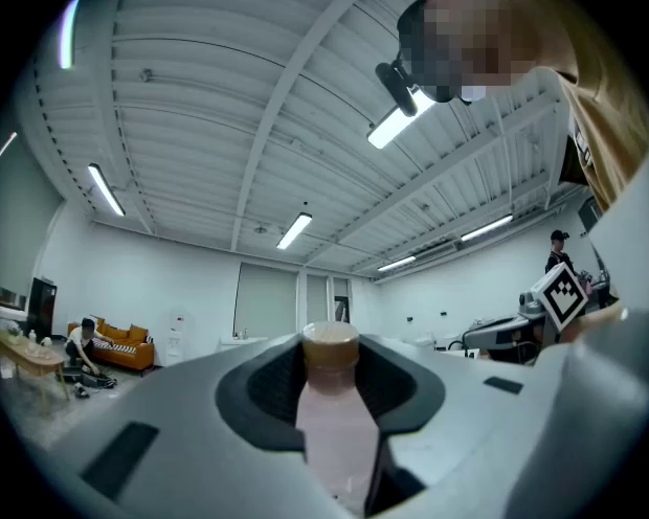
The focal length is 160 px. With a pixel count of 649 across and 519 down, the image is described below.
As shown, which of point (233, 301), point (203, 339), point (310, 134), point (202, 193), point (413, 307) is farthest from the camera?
point (413, 307)

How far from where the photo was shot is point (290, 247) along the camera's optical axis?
3654mm

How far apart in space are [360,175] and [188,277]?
144.25 inches

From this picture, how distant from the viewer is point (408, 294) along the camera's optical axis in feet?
15.499

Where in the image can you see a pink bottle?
[332, 411]

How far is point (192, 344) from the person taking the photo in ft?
7.566

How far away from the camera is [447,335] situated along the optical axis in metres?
3.266

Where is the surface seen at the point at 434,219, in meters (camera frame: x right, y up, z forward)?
(2.164, 0.793, 2.679)

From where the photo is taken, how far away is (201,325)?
2.548 m

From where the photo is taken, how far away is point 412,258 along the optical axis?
3692 mm

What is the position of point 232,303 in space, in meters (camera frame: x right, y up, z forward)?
(-1.978, -0.962, 3.085)

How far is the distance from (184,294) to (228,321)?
106.3cm

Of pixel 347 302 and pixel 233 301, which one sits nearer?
pixel 233 301

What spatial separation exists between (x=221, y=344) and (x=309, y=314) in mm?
2255

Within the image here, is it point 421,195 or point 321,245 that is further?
point 321,245

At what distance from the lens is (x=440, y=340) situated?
359.9 centimetres

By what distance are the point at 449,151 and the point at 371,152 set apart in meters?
1.004

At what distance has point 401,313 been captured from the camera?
4808 millimetres
